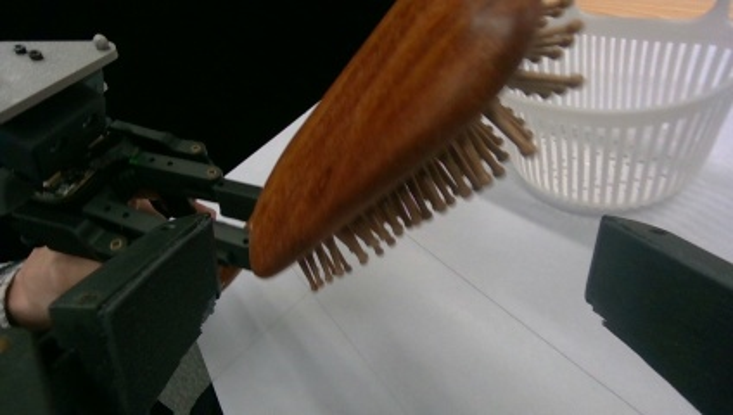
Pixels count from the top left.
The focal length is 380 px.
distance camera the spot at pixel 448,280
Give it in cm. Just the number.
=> 28.1
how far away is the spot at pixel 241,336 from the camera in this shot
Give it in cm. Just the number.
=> 32.6
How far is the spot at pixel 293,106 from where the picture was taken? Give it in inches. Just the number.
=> 49.7
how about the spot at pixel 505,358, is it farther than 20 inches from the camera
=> no
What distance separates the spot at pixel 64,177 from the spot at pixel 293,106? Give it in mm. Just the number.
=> 1137
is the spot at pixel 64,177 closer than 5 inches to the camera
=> no
